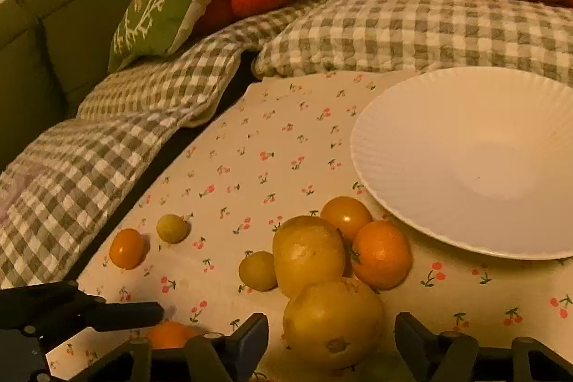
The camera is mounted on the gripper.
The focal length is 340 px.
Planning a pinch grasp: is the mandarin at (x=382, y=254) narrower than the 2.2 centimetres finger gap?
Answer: no
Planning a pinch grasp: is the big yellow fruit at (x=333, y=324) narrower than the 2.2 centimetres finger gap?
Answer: no
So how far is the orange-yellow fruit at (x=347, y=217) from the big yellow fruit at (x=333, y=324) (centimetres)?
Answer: ~8 centimetres
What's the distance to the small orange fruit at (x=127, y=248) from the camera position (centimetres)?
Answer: ~26 centimetres
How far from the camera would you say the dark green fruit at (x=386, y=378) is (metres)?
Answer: ~0.15 metres
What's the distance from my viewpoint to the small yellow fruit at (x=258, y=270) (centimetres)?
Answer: ~21 centimetres
